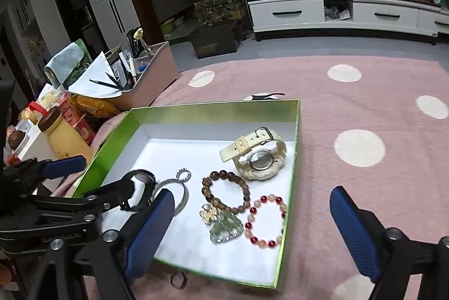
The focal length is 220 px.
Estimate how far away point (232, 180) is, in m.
0.275
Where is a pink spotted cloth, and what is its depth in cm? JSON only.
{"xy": [326, 298], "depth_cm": 15.2}
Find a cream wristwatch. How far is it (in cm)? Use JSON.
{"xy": [259, 163], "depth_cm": 26.6}
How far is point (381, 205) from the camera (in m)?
0.208
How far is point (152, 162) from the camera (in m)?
0.329
